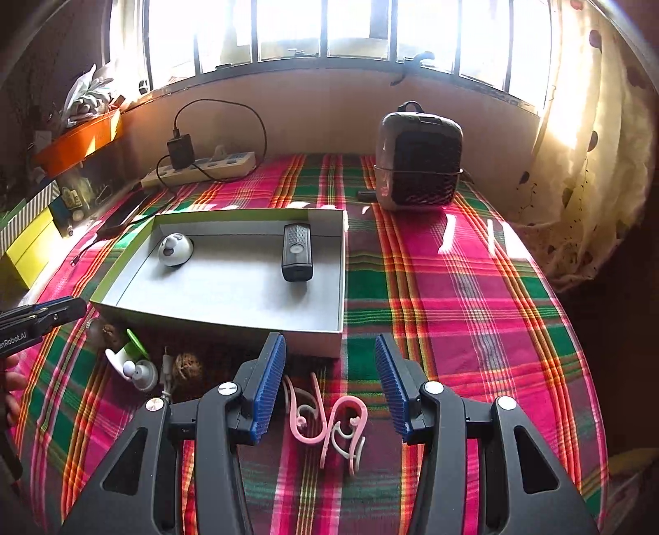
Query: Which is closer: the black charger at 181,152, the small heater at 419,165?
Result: The small heater.
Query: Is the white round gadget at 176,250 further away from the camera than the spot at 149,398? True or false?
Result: True.
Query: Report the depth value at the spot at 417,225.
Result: 304 millimetres.
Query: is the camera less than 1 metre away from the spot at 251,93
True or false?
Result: True.
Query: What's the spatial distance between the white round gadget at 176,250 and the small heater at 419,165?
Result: 294 millimetres.
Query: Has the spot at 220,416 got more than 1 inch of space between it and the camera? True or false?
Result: True.
